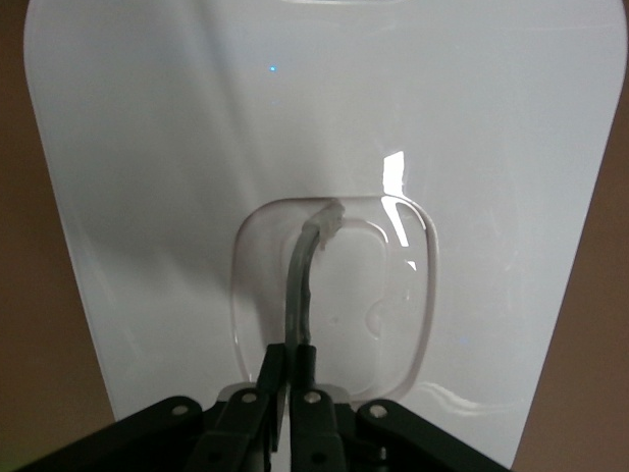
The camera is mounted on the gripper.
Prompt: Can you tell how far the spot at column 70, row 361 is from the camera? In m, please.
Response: 0.325 m

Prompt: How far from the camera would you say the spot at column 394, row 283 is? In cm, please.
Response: 24.1 cm

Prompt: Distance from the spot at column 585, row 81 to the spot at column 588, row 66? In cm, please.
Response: 0.8 cm

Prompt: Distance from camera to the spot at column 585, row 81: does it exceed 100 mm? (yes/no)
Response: Yes

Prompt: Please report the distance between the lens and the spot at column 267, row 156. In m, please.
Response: 0.237 m

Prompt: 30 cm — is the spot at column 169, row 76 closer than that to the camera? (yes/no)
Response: Yes

